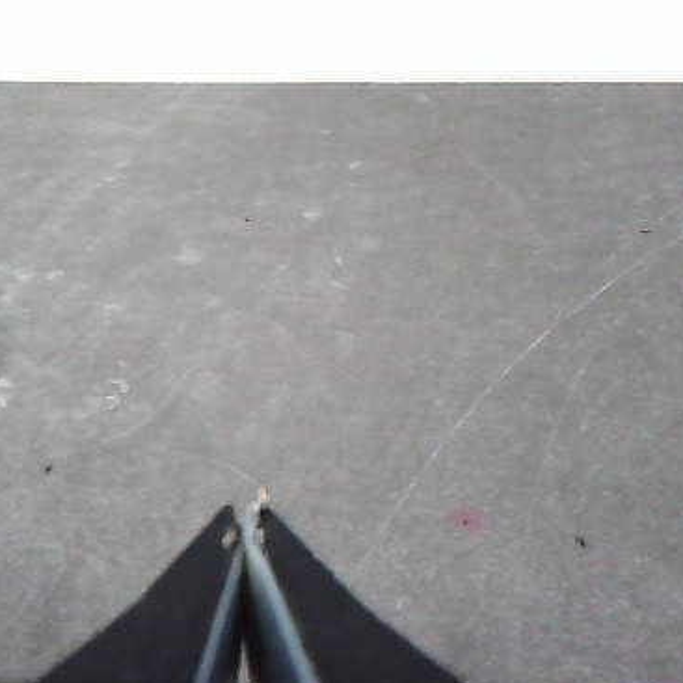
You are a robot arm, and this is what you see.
Let me know the depth of the long pale scratch at (566, 317).

39.7cm

What's the sideways correction so the jaws line up with the long pale scratch at (566, 317)?

right: 15.2cm

